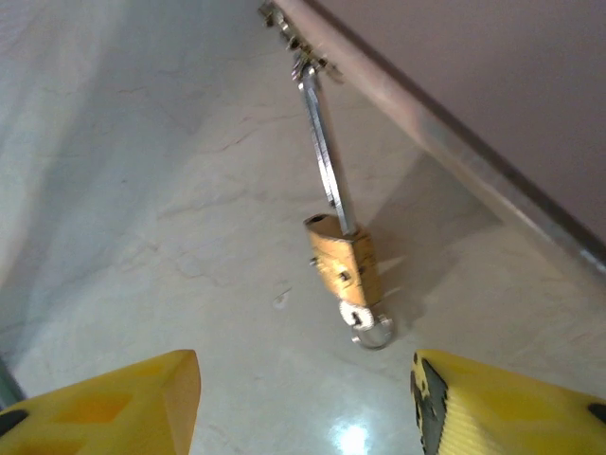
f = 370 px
The lateral correction needed for the pink rectangular tin @ x=454, y=85 is to the right.
